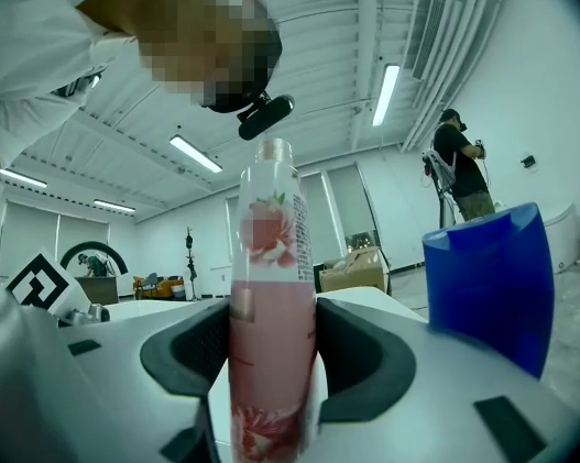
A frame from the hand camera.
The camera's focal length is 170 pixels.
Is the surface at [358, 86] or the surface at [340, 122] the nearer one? The surface at [358, 86].
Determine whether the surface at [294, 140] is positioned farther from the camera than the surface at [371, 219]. No.
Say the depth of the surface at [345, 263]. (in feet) About 7.4 feet.
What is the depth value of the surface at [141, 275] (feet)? About 14.7 feet.
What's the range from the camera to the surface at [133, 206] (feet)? About 12.7 feet.
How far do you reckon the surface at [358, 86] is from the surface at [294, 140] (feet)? About 5.1 feet.
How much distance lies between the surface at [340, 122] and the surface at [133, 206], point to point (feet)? About 20.0 feet.
